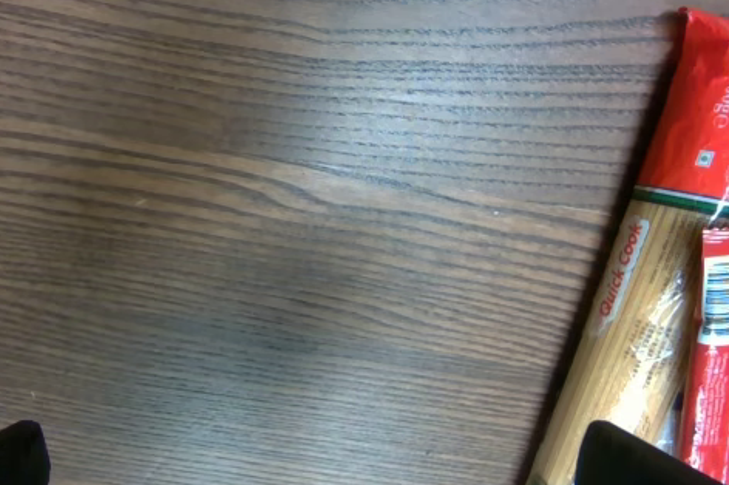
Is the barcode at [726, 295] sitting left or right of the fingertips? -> To center on the barcode at [726, 295], the arm must translate right.
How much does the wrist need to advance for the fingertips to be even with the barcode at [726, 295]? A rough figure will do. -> The forward offset of the barcode at [726, 295] from the gripper's fingertips along the gripper's axis is 0.08 m.
